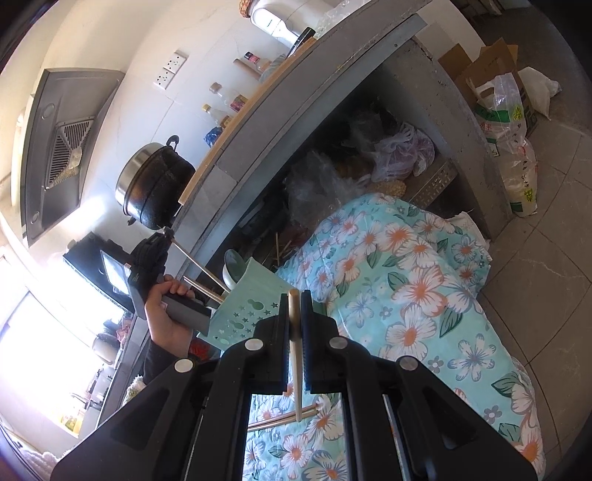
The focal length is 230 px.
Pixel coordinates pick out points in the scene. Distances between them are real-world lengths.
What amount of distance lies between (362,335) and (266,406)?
205 millimetres

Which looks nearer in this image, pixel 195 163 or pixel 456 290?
pixel 456 290

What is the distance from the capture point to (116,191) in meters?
0.58

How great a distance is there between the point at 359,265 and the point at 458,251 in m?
0.27

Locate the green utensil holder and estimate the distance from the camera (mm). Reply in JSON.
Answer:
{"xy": [246, 307], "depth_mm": 318}

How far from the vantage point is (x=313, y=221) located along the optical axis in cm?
64.3

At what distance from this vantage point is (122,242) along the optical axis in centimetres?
112.4

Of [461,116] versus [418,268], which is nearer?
[418,268]

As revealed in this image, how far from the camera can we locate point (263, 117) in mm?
348

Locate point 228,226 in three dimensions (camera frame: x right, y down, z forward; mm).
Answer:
(-147, -40, 506)

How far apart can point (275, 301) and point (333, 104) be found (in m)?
0.37

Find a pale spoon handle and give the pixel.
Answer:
(296,355)

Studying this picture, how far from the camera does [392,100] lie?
44.2 cm

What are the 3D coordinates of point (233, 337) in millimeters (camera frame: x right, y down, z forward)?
(-101, 158, 354)

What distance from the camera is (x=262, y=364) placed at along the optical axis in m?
0.07

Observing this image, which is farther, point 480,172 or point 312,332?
point 480,172

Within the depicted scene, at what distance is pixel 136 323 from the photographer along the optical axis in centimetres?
63.0

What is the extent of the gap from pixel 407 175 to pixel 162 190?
0.72 metres

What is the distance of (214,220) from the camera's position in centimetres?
44.3
